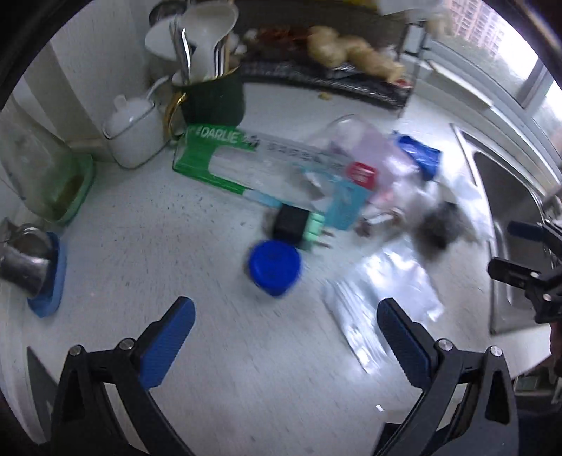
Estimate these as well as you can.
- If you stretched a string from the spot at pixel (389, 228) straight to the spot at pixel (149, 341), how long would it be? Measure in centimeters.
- Approximately 22.0 cm.
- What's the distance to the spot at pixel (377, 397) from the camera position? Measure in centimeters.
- 13.7 cm or so.
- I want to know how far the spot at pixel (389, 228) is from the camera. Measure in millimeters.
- About 204 mm.
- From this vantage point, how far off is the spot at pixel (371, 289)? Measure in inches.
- It's 7.3 in away.
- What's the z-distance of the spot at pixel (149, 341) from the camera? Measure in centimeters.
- Close to 6.2 cm.
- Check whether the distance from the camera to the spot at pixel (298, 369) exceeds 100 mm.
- Yes.
